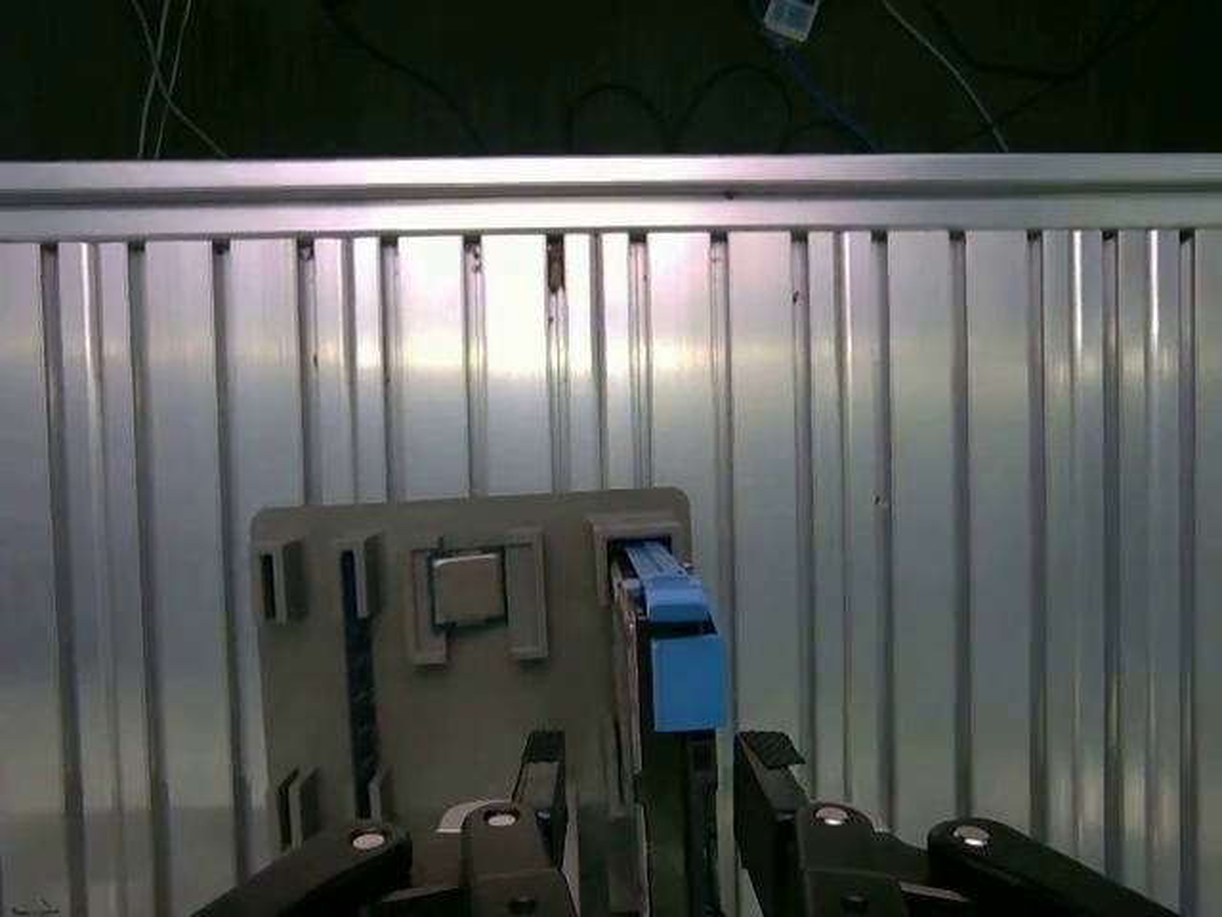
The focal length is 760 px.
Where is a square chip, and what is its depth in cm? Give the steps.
Position in the image: (466, 587)
Endpoints: (465, 553), (470, 625)
Apparent size = sqrt((470 - 465)^2 + (625 - 553)^2) = 72 px
Actual size ≈ 3.4 cm
Depth = focal length * actual size / apparent size = 760 * 3.4 / 72 = 35.9 cm
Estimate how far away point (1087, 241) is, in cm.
37.6
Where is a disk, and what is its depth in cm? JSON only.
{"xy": [659, 631], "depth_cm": 21.1}
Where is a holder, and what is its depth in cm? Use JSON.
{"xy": [325, 765], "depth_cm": 35.7}
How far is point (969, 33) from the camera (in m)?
1.191
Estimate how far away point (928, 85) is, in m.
1.191
